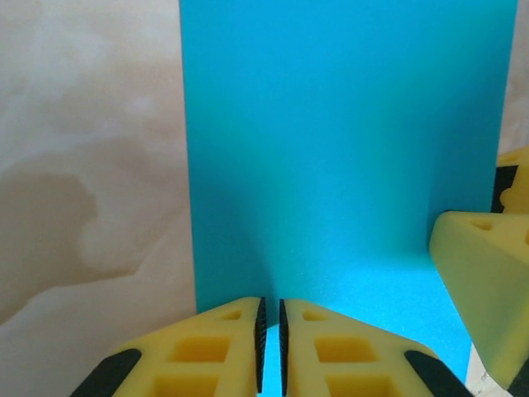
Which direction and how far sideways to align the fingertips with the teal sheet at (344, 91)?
0.018 m to the right
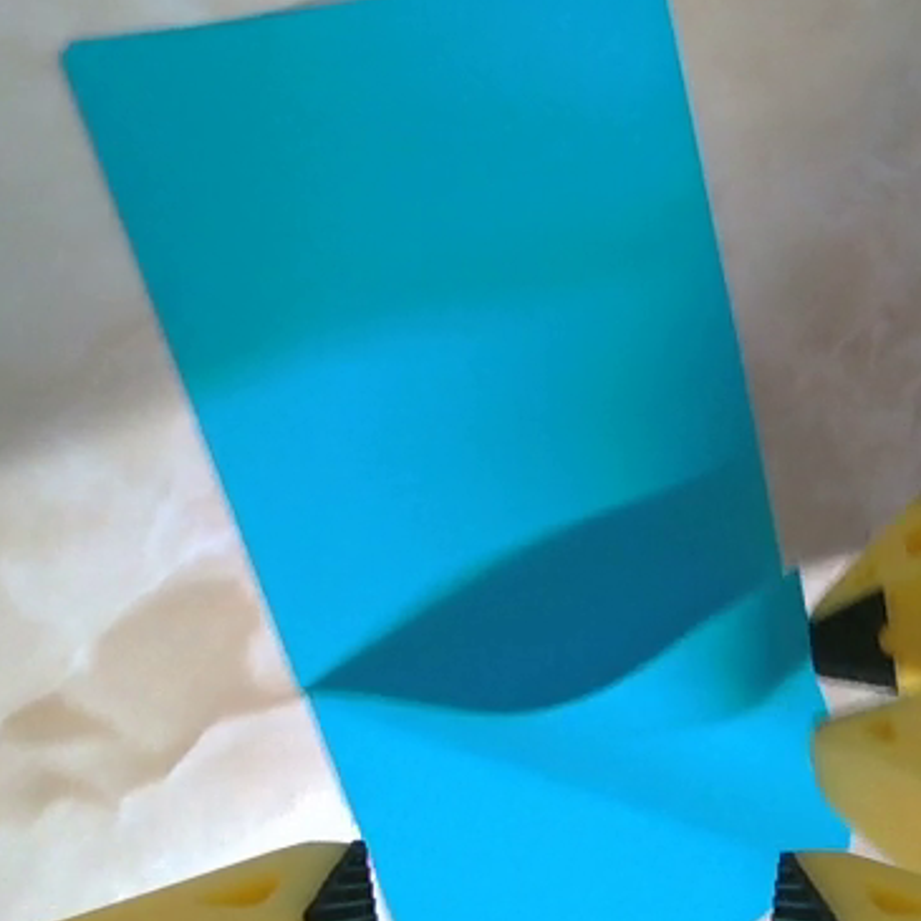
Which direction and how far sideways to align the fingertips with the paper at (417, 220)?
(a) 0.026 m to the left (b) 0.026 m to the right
a
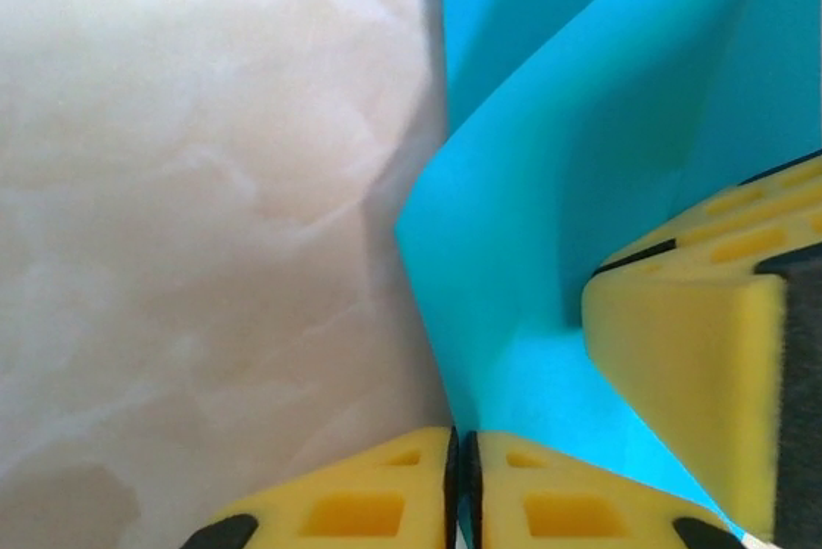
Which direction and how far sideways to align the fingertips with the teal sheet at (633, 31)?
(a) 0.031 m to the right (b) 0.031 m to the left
a
